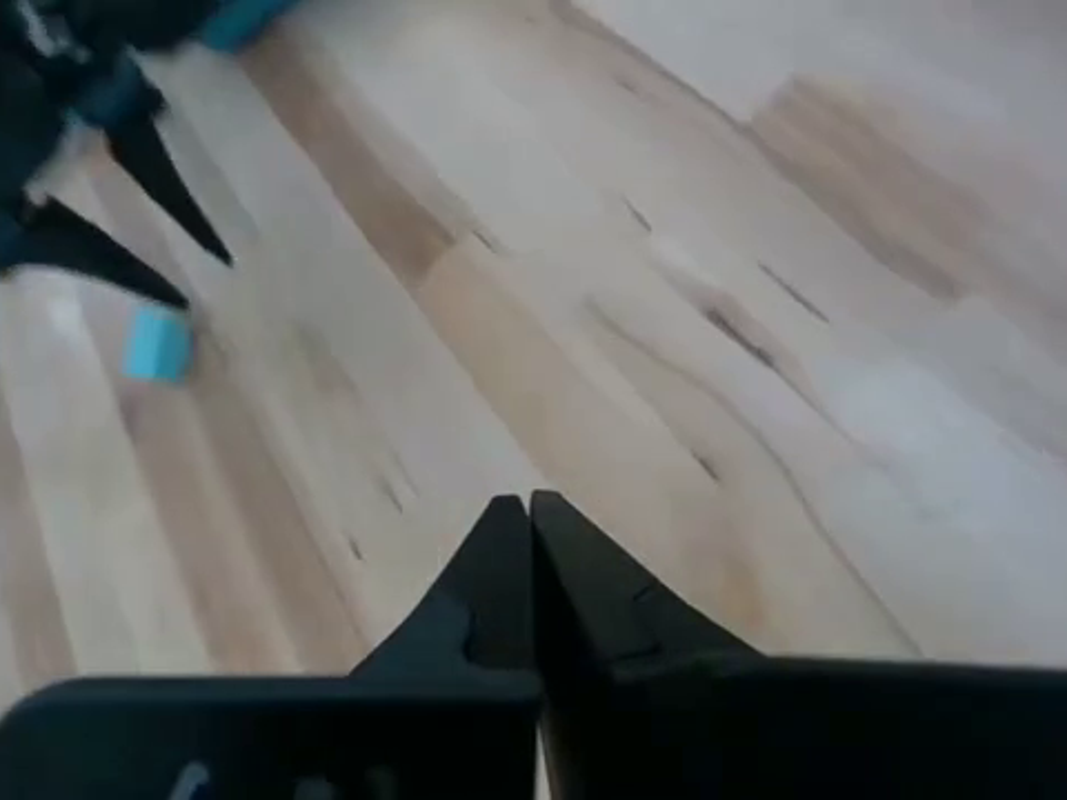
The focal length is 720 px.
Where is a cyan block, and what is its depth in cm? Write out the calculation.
Location: (158, 347)
Opposite edges: (129, 340), (191, 350)
Size in the image = sqrt((191 - 129)^2 + (350 - 340)^2) = 63 px
Real size ≈ 3.5 cm
Depth = focal length * real size / size in the image = 720 * 3.5 / 63 = 40.0 cm
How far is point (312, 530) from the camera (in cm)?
30.9
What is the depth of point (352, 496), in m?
0.30
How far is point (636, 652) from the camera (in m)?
0.06
